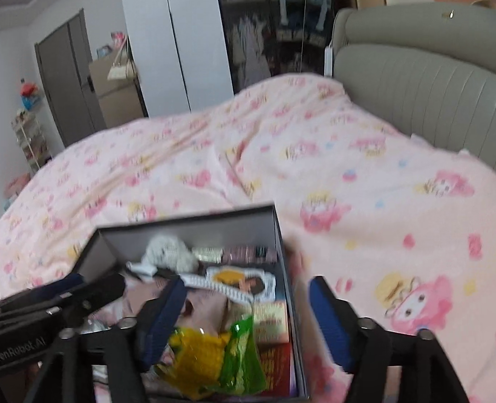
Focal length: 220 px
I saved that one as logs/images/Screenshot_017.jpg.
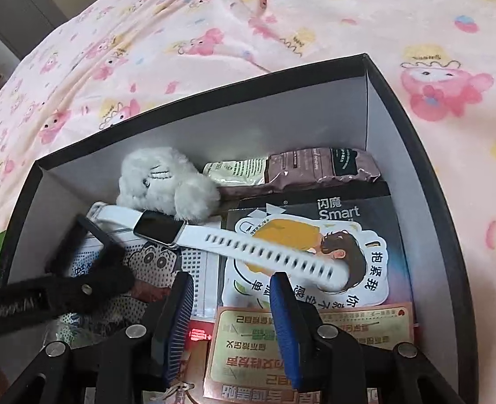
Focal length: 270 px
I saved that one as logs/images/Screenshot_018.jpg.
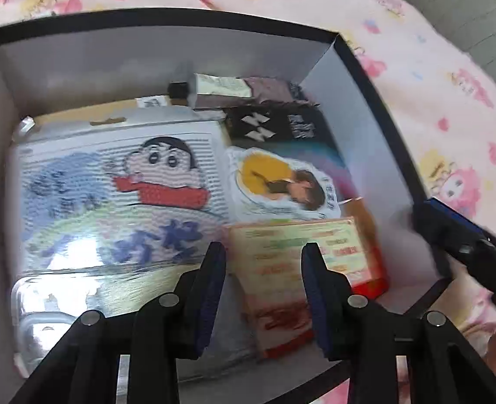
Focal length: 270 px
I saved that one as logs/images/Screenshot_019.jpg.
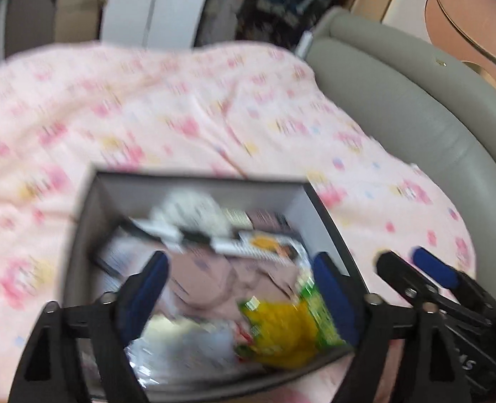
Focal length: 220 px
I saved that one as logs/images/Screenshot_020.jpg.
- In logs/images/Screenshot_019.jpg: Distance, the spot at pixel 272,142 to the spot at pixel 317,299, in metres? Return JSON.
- {"result_m": 0.14}
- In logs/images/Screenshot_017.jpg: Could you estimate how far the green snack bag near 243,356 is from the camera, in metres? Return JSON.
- {"result_m": 0.16}
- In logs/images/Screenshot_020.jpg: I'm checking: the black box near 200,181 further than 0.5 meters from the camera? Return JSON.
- {"result": false}
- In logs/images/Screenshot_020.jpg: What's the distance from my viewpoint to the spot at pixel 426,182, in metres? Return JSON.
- {"result_m": 0.39}
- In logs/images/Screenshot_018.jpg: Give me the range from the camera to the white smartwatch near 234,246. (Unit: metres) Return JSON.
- {"result_m": 0.16}
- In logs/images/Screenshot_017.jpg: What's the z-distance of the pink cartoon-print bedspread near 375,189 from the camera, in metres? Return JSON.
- {"result_m": 0.31}
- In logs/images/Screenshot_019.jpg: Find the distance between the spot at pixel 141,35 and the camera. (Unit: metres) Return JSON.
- {"result_m": 0.15}
